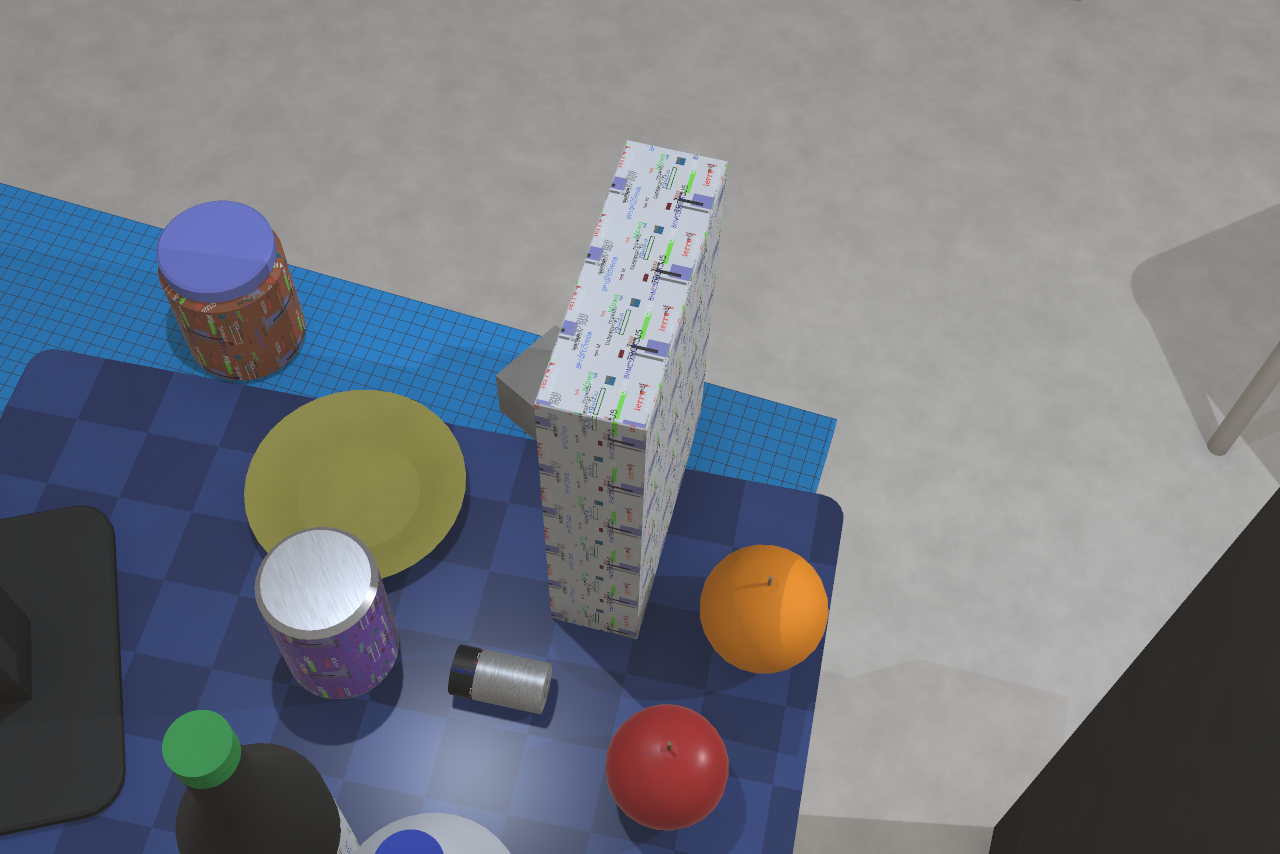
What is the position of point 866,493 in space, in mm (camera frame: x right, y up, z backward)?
(300, -88, -1945)

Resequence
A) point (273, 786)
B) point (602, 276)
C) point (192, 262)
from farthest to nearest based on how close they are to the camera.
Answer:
point (192, 262), point (602, 276), point (273, 786)

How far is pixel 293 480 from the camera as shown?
1.031 meters

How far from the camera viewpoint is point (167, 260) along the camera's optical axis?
99.5 cm

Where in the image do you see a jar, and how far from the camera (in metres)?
[230,290], 0.987 metres

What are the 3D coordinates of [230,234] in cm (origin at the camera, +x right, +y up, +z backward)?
(-28.1, 13.2, -100.7)

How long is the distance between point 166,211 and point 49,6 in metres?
0.487

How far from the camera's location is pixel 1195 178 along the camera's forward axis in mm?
2231

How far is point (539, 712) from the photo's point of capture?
938mm

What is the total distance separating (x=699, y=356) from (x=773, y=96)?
1.439 meters

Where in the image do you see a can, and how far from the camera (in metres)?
(328, 612), 0.870 metres

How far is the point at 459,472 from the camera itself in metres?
1.023

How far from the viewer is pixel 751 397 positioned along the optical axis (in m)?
1.081

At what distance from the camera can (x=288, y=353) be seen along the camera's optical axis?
107.5 cm

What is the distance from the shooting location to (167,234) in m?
1.006

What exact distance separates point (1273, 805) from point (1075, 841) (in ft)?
1.585

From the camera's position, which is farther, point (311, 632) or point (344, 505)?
point (344, 505)

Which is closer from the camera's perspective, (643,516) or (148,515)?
(643,516)

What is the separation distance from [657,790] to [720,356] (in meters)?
1.228
